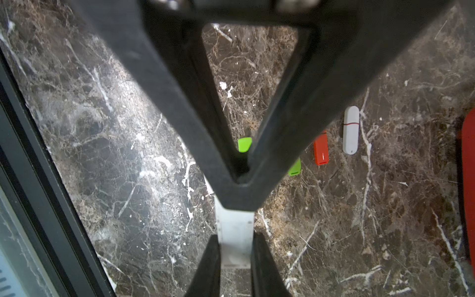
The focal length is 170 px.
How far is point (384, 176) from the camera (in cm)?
24.5
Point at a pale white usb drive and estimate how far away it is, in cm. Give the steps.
Position in the image: (235, 231)
Opposite edges: (216, 225), (253, 217)
Size in the image = sqrt((253 - 216)^2 + (225 - 217)^2) = 38 px
Physical size: about 2.0 cm
Distance = focal length * physical size / size in the image = 170 * 2.0 / 38 = 8.9 cm
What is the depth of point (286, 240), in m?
0.241
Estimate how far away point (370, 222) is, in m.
0.252
